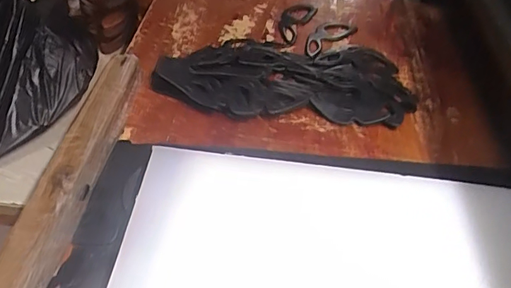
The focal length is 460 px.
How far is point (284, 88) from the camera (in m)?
0.540
